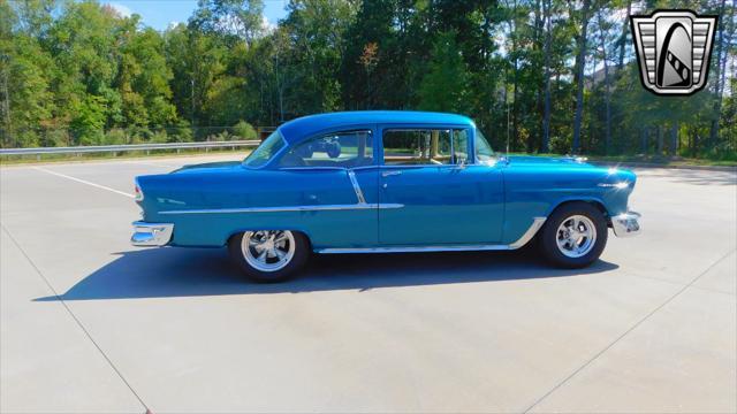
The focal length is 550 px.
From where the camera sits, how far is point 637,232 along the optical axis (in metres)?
5.71

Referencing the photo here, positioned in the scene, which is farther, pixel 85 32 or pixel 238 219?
pixel 85 32

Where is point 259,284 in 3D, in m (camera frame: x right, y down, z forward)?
(-1.03, 0.74, 5.19)

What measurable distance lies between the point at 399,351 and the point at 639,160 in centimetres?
2118

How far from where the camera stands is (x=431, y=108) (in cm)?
3147

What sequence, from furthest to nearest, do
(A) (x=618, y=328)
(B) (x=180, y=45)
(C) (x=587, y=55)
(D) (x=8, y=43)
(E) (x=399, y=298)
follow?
(B) (x=180, y=45), (D) (x=8, y=43), (C) (x=587, y=55), (E) (x=399, y=298), (A) (x=618, y=328)

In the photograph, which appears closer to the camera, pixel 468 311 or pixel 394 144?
pixel 468 311

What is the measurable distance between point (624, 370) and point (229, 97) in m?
48.7

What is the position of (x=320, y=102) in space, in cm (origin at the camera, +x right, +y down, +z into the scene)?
(-418, -912, 4800)

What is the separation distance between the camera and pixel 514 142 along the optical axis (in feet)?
118

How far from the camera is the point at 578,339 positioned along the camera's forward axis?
3816 mm

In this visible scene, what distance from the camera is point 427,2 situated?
125ft

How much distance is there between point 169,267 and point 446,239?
2.95 metres

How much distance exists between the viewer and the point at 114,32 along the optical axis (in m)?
50.6

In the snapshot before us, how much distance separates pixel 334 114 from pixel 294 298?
1.91 meters

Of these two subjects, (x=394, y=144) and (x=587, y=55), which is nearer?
(x=394, y=144)

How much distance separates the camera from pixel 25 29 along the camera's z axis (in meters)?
44.5

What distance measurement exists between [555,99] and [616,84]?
4.37 m

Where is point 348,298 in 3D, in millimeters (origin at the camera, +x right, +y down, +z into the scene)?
(-176, 800, 4789)

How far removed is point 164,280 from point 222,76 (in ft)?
159

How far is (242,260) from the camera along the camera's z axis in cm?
516

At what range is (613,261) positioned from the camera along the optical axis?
591cm

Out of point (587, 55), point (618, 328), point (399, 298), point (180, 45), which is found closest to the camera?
point (618, 328)
